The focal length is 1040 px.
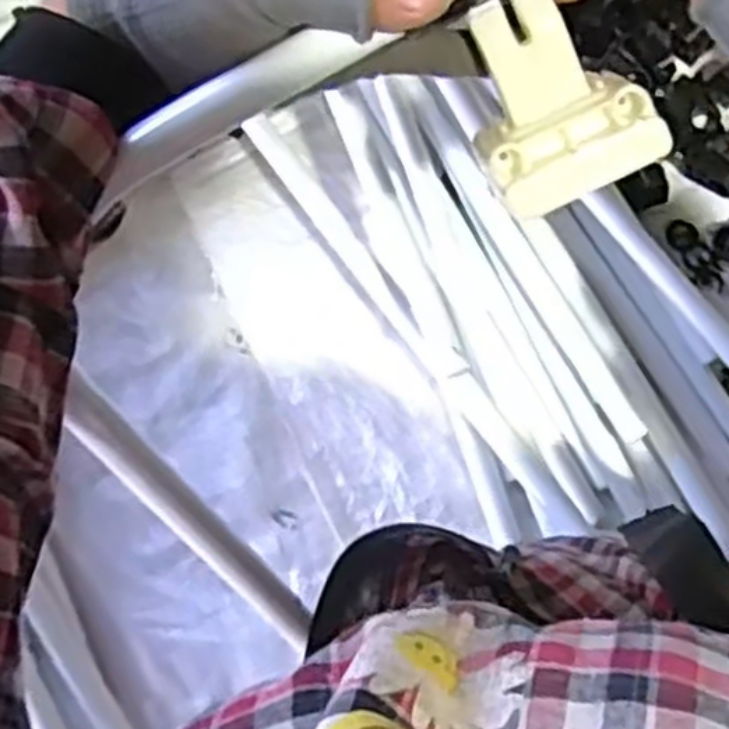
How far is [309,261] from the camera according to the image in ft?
2.260

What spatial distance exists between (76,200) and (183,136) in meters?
0.038

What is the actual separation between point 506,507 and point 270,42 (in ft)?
1.196

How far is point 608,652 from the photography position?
24.2 cm

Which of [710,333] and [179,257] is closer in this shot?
[710,333]

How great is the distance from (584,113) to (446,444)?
1.086 feet

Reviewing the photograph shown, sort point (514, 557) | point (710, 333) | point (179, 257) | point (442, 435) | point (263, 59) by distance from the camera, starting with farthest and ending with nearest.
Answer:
1. point (179, 257)
2. point (442, 435)
3. point (710, 333)
4. point (514, 557)
5. point (263, 59)

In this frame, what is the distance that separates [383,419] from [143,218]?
0.713ft

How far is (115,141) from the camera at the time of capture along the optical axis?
318 millimetres

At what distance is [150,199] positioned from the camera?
2.378 feet

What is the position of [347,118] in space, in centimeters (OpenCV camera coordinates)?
(-1.0, -13.6, 56.8)

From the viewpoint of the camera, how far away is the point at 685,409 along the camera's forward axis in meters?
0.604

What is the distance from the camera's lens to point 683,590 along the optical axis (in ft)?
1.347

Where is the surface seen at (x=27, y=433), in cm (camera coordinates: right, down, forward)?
(-9.3, 1.8, 31.1)

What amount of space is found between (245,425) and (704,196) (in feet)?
1.084

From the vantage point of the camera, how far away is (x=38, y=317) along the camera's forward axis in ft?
1.072

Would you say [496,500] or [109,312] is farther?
[109,312]

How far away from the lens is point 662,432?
0.589 metres

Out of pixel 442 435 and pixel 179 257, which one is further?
pixel 179 257

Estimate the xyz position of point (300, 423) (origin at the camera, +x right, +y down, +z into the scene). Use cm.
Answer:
(-3.9, 3.6, 68.0)

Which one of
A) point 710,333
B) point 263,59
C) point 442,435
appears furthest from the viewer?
point 442,435

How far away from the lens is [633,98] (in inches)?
13.55
